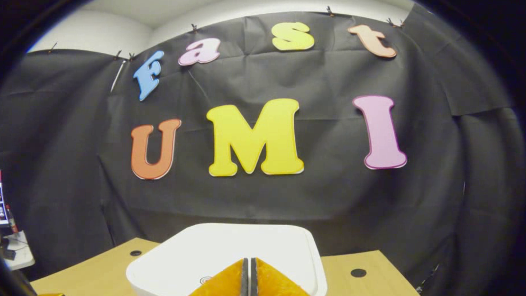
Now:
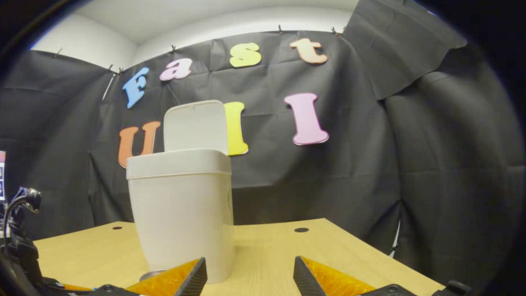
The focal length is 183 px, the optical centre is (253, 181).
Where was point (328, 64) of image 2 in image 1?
[398, 60]
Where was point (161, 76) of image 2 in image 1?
[180, 60]
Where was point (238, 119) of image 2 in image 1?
[291, 124]
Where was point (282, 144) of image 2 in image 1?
[350, 165]
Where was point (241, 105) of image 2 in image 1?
[294, 103]
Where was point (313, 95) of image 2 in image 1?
[389, 101]
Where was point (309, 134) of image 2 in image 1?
[386, 155]
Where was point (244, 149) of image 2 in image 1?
[299, 168]
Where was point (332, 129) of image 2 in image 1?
[409, 149]
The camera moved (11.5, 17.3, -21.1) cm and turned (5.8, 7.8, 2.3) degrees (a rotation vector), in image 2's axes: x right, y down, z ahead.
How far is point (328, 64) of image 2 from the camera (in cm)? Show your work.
Same point in image 1: (398, 60)
Lens distortion: too large to triangulate
Depth by eye ≈ 74.6 cm
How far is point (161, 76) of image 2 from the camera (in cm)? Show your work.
Same point in image 1: (180, 60)
Lens distortion: too large to triangulate
Depth by eye ≈ 91.8 cm
